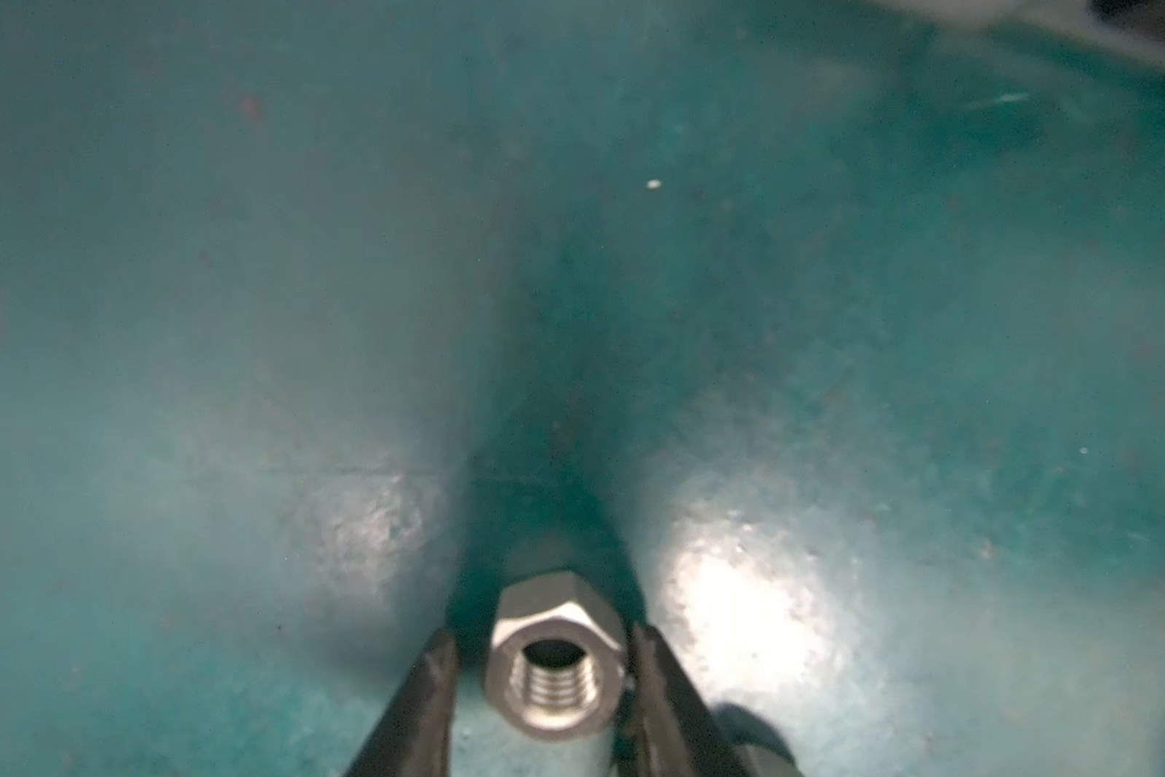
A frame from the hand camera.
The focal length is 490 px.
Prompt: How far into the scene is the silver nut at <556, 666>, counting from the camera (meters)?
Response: The silver nut at <556, 666> is at a depth of 0.094 meters.

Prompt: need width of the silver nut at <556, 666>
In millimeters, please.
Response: The silver nut at <556, 666> is roughly 24 millimeters across.

